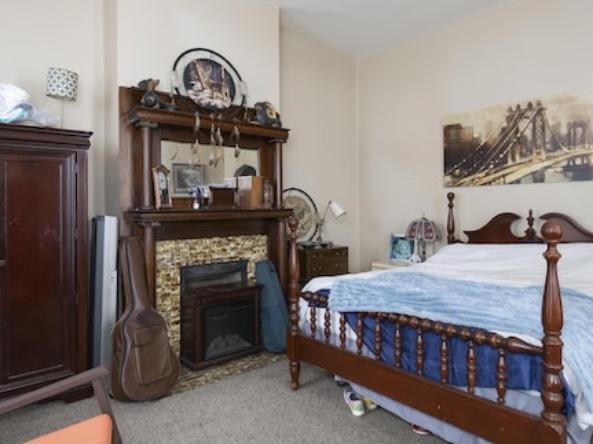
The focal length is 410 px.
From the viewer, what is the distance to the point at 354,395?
2568 millimetres

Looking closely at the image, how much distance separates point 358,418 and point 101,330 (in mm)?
1884

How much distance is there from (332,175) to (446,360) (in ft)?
10.5

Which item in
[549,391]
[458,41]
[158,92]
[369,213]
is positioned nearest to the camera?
[549,391]

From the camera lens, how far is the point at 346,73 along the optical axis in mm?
5112

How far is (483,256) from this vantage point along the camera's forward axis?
11.4 ft

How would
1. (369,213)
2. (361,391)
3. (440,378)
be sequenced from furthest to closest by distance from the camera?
(369,213), (361,391), (440,378)

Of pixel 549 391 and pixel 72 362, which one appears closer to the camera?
pixel 549 391

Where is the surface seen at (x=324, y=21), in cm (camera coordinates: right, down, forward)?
(29, -212, 427)

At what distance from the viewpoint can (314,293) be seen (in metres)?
2.74

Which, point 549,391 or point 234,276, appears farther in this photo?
point 234,276

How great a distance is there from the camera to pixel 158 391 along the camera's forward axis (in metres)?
2.69

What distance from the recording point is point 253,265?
3.88m

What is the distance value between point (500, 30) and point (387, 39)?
47.8 inches

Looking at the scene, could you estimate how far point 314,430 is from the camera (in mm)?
2310

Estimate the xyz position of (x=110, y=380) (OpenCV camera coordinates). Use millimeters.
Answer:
(-1275, 1079, 2888)

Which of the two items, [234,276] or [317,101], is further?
[317,101]

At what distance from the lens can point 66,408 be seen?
2.62 m

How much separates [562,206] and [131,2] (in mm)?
3910

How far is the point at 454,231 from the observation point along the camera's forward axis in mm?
4216

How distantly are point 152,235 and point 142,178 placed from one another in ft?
1.51

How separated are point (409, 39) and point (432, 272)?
2.86 metres

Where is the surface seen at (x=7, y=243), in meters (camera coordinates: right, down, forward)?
(-1.74, 0.13, 2.49)
